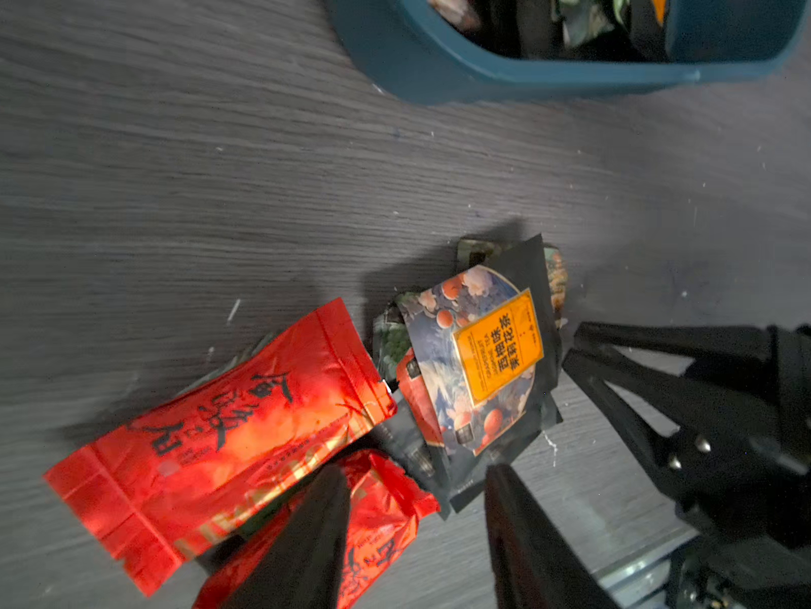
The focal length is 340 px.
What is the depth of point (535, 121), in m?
0.186
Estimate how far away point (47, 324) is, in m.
0.111
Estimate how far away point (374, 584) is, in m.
0.181
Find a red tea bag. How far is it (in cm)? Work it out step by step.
Location: (163, 485)
Edge pixels: (193, 389), (273, 498)
Size in the image = √((273 - 193)² + (498 - 389)²) = 135 px
Physical size ≈ 4.8 cm
Distance = focal length × physical size / size in the image = 340 × 4.8 / 135 = 12.1 cm
